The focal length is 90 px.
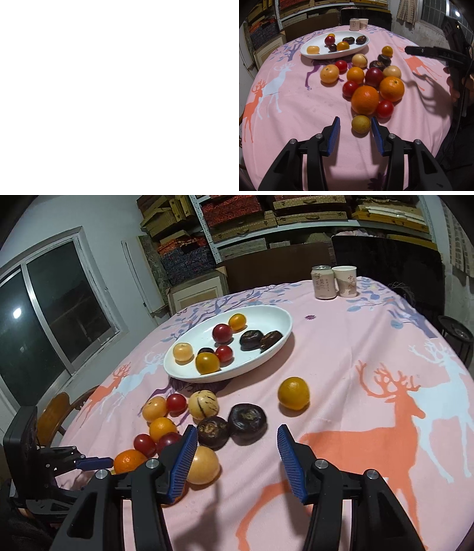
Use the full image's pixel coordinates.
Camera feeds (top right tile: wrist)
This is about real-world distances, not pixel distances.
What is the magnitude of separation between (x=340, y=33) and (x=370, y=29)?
0.279m

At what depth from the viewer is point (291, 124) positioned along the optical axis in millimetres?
126

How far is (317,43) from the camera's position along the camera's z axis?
31.5cm

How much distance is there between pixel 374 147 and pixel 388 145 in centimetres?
5.8

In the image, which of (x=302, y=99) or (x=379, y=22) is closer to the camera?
(x=302, y=99)

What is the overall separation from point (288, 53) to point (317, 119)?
0.401 metres

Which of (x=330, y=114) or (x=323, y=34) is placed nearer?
(x=330, y=114)

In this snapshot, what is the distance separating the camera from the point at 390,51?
0.804 feet

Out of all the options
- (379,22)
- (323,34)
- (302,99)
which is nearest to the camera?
(302,99)

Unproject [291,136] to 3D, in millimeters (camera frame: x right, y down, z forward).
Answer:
(-106, 66, 111)

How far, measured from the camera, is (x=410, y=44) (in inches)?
14.10

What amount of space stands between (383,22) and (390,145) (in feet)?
6.140

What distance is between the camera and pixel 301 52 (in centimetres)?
22.9

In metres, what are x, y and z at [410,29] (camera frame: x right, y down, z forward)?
(0.972, -1.167, 1.016)

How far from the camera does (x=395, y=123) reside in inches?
5.08

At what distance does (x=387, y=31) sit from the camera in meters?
0.484

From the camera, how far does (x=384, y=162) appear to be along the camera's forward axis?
0.313ft
